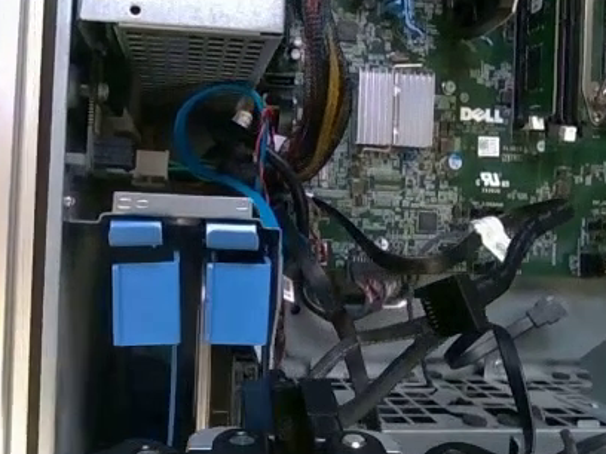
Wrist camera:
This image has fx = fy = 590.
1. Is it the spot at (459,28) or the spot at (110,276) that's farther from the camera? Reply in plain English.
The more distant is the spot at (459,28).
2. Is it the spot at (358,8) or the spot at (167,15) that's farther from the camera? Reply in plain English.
The more distant is the spot at (358,8).
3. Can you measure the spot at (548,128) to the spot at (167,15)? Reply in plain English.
Just about 24 centimeters.
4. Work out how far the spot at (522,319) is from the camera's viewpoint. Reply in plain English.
Depth: 36 centimeters.
